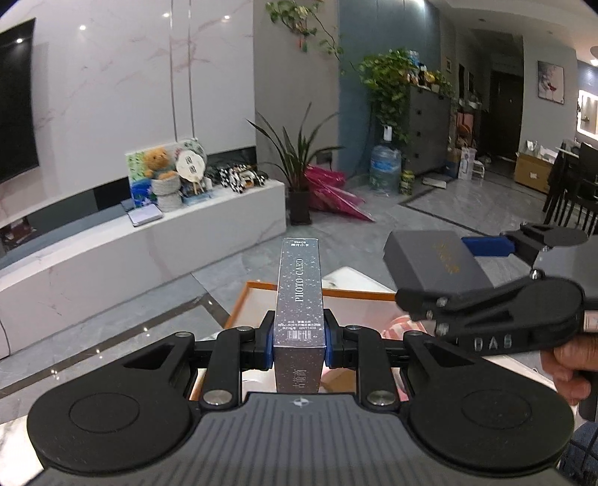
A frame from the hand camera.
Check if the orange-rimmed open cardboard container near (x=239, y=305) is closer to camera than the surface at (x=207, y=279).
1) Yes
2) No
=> 1) Yes
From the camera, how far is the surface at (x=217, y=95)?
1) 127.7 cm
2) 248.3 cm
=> 1) 127.7 cm
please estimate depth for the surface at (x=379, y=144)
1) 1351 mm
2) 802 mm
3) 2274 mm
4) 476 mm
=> 3) 2274 mm
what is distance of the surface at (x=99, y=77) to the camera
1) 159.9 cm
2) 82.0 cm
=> 2) 82.0 cm
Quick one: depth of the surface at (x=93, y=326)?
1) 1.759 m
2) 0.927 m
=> 2) 0.927 m
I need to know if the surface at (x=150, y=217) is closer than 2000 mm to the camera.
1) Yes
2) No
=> 1) Yes
